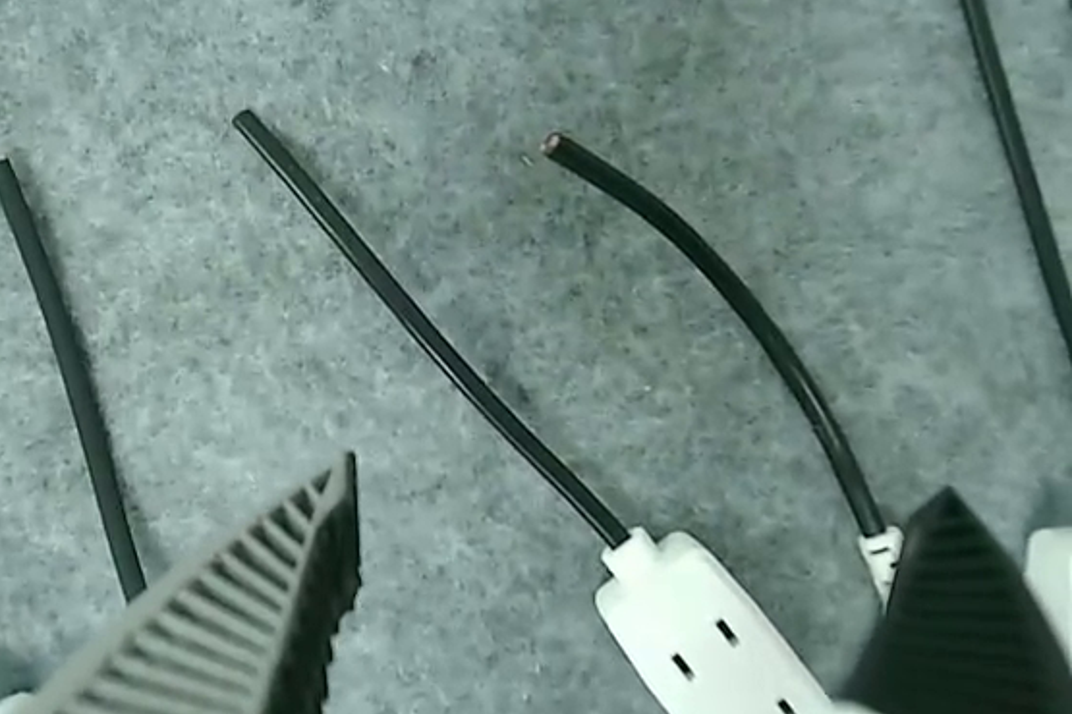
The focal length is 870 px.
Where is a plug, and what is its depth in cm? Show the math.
Pixel: (700, 643)
Opposite edges: (651, 690), (758, 607)
Size in the image = sqrt((758 - 651)**2 + (690 - 607)**2) = 135 px
True size ~ 2.8 cm
Depth = focal length * true size / size in the image = 870 * 2.8 / 135 = 18.0 cm
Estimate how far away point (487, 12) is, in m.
0.186
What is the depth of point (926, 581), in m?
0.092
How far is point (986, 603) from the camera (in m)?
0.088
